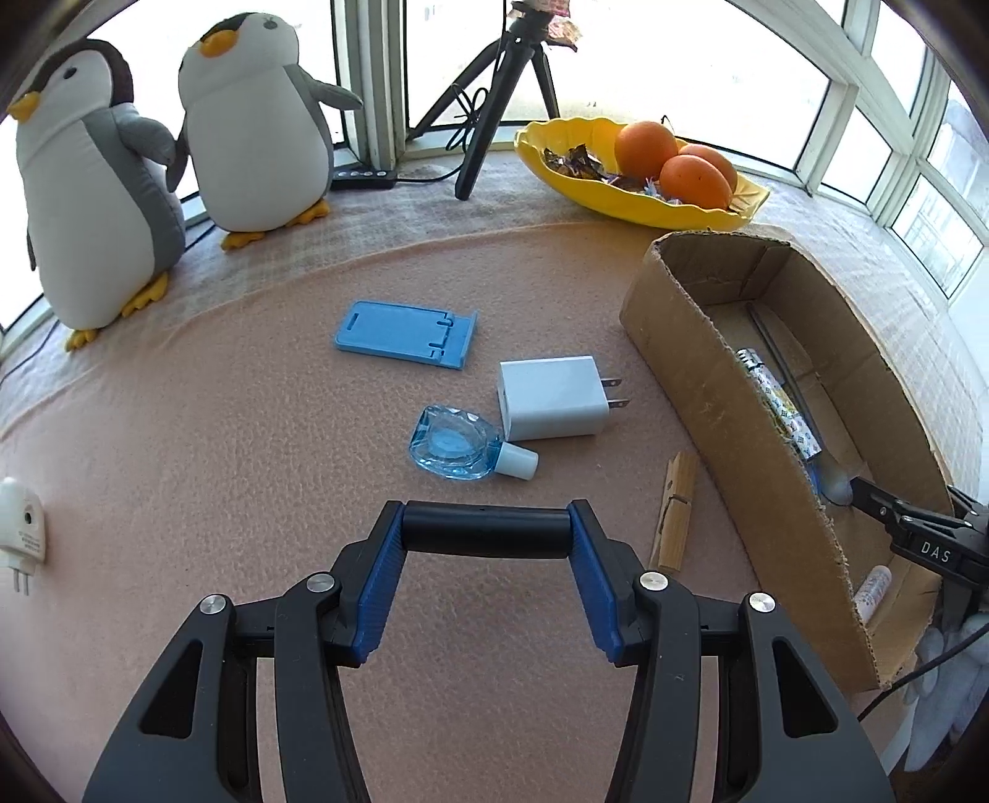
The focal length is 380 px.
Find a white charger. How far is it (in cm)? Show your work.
Pixel: (552, 399)
Endpoints: (499, 402), (604, 393)
Apparent size = √((604 - 499)² + (402 - 393)²) = 105 px
Actual size ≈ 4.8 cm
Distance from the camera = focal length × actual size / apparent size = 380 × 4.8 / 105 = 17.4 cm
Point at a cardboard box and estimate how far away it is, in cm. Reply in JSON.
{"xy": [730, 408], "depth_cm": 14.0}
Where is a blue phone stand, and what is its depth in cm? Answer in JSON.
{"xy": [407, 334], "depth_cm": 20.2}
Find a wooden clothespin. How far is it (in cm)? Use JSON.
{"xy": [675, 511], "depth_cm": 15.1}
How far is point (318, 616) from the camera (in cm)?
6.5
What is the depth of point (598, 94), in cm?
34.5
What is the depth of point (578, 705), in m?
0.117
